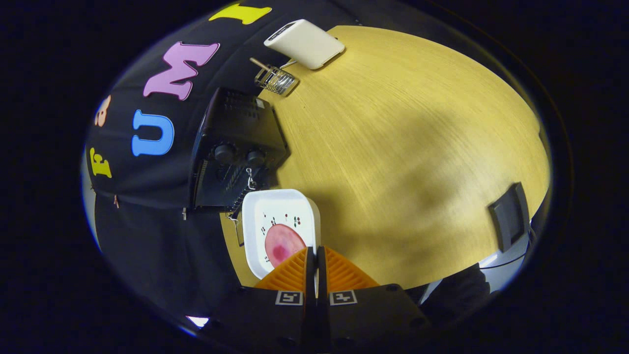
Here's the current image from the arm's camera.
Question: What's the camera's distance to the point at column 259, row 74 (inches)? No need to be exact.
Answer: about 14 inches

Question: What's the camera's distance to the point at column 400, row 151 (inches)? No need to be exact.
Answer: about 8 inches

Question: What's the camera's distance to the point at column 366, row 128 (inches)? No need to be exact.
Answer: about 9 inches

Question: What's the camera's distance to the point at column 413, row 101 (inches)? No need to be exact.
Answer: about 7 inches

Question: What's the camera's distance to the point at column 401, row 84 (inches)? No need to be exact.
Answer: about 7 inches

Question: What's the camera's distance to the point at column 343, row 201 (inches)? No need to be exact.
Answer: about 10 inches

